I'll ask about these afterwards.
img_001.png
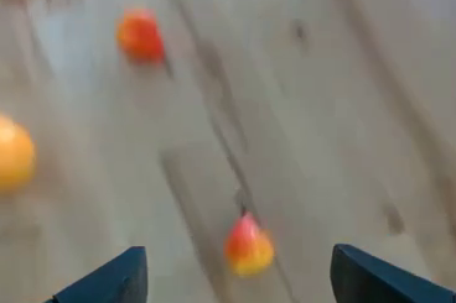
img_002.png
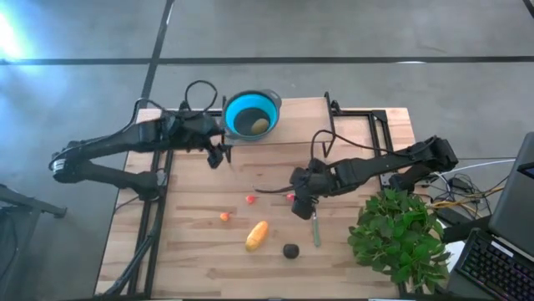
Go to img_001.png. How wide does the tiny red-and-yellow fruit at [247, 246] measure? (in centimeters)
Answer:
2.9 cm
